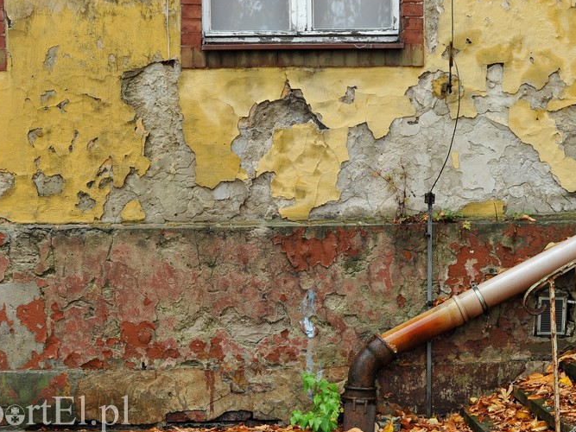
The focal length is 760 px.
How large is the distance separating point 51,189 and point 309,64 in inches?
79.5

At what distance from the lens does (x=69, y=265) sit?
533cm

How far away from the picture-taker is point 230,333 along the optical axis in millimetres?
5356

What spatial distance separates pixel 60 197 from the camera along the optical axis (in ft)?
17.6

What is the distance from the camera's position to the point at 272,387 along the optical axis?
17.6ft

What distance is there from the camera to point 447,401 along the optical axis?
536 centimetres

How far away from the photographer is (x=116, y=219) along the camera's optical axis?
5.38 m

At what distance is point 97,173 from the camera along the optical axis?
5364mm

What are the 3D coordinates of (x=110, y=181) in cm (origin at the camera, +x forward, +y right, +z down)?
(537, -125, -24)

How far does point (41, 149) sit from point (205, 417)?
2210mm

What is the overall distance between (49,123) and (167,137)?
0.83 meters

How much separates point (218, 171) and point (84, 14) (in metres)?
1.43

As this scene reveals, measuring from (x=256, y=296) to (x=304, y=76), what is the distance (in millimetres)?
1586

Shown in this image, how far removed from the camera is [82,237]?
5314 millimetres

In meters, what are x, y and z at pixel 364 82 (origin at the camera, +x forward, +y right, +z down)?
(5.32, 0.54, -0.94)

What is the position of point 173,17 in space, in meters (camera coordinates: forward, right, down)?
(5.32, -0.80, -1.38)

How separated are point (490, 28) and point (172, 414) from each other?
353cm

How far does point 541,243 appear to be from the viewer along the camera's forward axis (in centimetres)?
527
